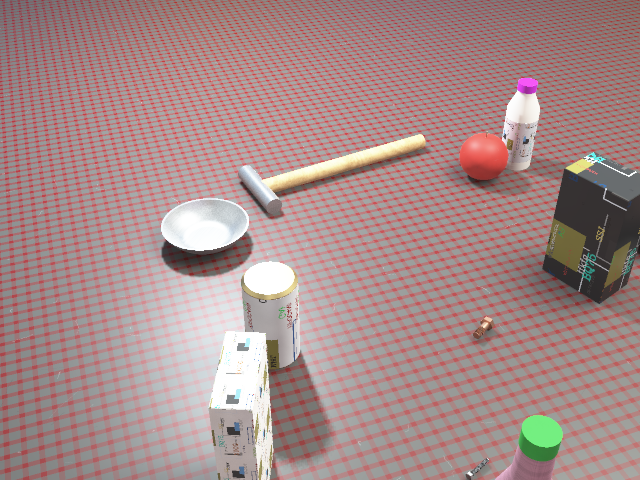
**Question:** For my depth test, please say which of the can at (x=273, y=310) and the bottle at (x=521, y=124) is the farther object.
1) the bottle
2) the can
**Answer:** 1)

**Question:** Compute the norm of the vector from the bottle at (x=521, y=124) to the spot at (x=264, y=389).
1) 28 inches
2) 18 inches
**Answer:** 1)

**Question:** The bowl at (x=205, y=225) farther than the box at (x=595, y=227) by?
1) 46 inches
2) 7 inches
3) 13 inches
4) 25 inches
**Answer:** 2)

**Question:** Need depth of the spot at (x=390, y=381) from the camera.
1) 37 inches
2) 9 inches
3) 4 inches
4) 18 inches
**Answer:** 1)

